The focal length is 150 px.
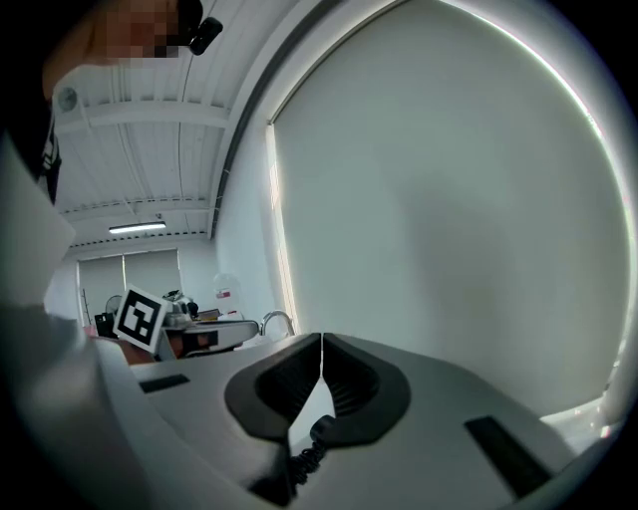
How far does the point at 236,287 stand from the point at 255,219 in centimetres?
104.8

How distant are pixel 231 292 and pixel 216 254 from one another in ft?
8.184

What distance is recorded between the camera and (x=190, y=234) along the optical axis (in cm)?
338.4

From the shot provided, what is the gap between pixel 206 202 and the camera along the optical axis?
96.09 inches

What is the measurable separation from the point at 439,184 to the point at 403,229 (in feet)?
0.612

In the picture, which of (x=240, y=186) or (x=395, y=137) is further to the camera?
(x=240, y=186)

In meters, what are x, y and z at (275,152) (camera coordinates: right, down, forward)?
(-0.377, -0.850, 1.073)

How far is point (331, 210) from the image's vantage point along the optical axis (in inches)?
27.63

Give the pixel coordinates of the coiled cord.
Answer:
(307, 455)

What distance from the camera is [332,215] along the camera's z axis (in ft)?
2.291

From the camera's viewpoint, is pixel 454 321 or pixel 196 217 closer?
pixel 454 321

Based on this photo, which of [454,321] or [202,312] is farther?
[202,312]

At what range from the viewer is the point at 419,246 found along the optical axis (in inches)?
17.29

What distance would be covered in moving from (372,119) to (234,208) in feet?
5.336

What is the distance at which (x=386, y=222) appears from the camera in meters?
0.515

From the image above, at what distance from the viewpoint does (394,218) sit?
1.618 feet

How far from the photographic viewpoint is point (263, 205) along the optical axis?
961 mm

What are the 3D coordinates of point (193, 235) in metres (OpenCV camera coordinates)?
(-3.536, -0.566, 3.437)
